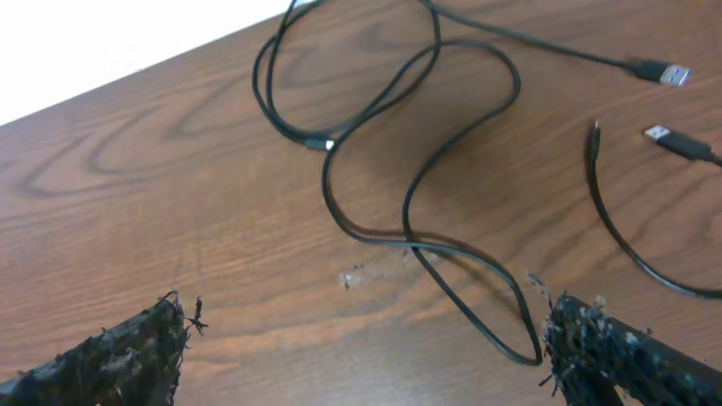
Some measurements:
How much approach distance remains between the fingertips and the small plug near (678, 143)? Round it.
approx. 19 cm
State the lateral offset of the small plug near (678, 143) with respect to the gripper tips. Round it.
right: 23 cm
